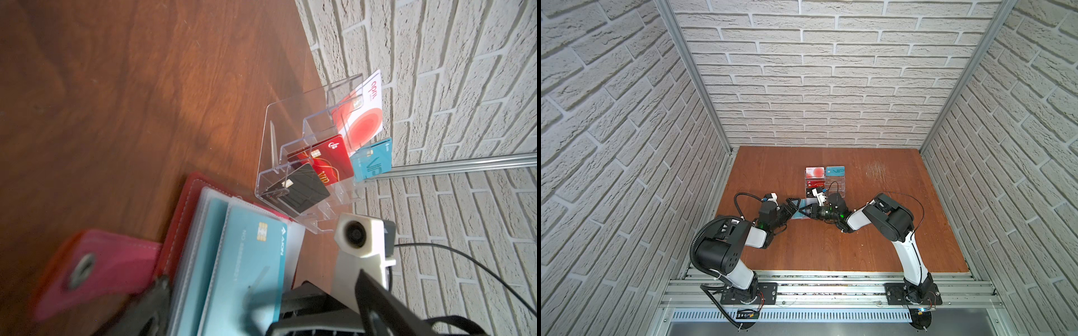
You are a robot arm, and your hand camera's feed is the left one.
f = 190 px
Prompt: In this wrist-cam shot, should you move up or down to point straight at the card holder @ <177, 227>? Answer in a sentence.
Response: Go up to aim at the card holder @ <177, 227>.

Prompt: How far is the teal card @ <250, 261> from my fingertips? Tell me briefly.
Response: About 0.9 inches straight-line.

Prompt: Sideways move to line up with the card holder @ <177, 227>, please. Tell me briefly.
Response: 1.9 inches to the left or so.

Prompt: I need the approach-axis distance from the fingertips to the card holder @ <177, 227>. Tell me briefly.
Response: Estimated 0.9 inches.

